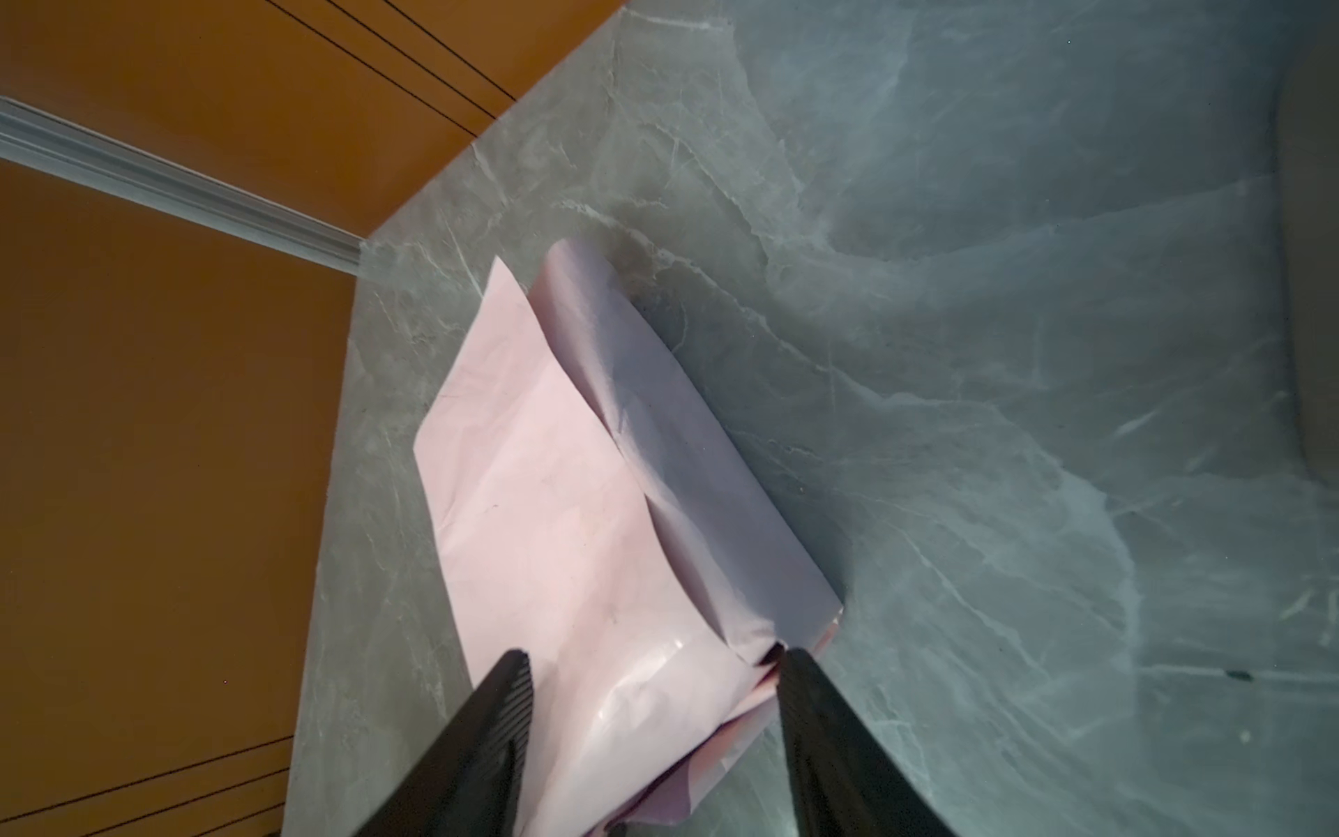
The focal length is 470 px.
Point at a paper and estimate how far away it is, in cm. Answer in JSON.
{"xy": [621, 553], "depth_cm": 15.4}
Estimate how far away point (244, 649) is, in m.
0.571
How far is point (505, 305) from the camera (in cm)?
22.9
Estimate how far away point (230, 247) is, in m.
0.599
